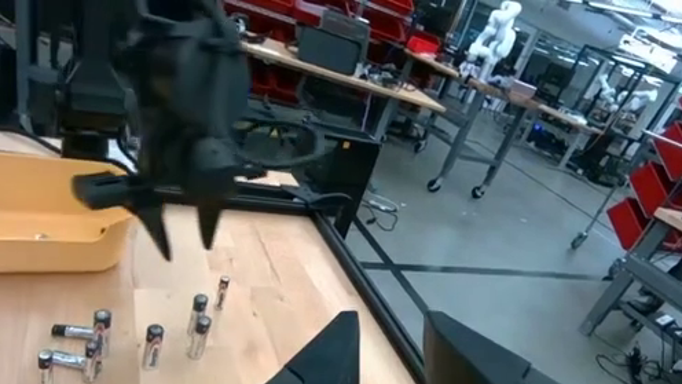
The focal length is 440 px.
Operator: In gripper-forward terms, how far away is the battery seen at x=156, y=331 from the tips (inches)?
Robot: 9.8 inches
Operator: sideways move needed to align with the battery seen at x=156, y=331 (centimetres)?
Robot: left: 18.4 centimetres
